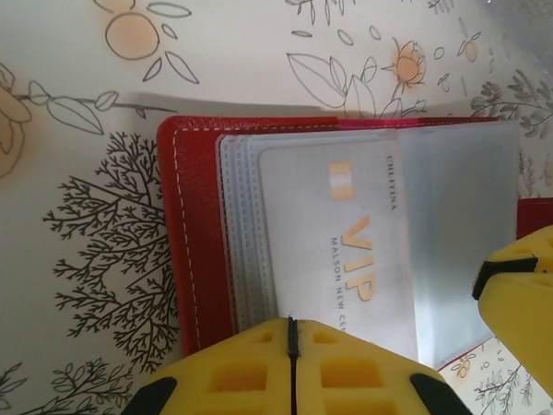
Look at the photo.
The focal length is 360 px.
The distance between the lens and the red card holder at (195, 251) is 91 millimeters.
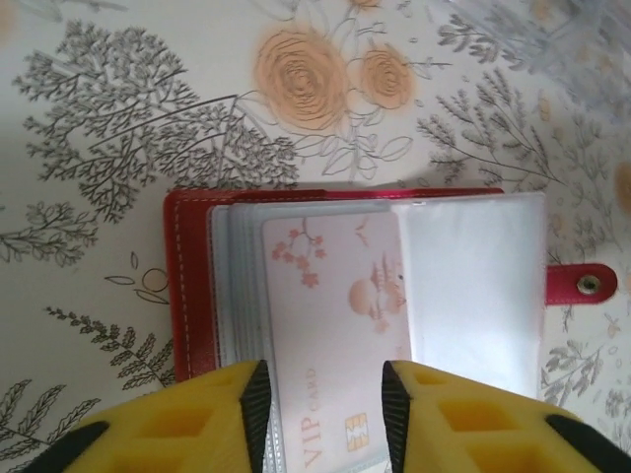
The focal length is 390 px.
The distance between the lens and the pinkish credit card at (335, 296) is 126 millimeters.
